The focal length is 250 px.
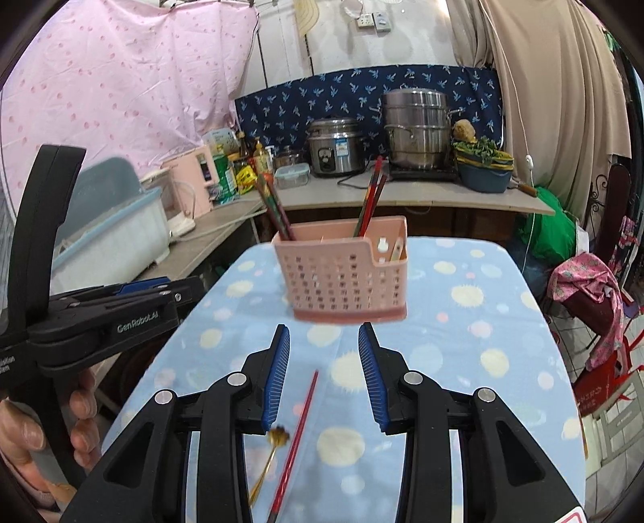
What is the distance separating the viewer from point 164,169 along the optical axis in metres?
0.601

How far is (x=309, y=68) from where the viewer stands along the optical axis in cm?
104.2

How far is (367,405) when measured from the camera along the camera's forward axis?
0.873 feet

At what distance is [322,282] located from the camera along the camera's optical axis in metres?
0.355

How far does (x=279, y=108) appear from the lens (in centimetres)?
113.5

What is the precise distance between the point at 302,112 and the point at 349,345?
4.046 feet

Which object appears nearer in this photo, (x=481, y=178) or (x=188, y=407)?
(x=188, y=407)

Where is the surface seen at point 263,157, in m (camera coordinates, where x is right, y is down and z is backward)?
(-0.299, -0.560, -1.129)

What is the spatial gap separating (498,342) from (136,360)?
901 millimetres

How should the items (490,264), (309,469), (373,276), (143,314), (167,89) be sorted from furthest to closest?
1. (167,89)
2. (490,264)
3. (373,276)
4. (309,469)
5. (143,314)

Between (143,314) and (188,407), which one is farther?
(143,314)

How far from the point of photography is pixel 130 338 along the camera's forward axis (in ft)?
0.280

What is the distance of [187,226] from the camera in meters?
0.675

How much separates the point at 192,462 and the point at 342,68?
157.5 cm

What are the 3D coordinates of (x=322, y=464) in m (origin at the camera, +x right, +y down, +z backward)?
(-0.002, 0.211, -0.211)

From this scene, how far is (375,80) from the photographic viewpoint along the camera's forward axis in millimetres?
938

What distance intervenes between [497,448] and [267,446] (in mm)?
276

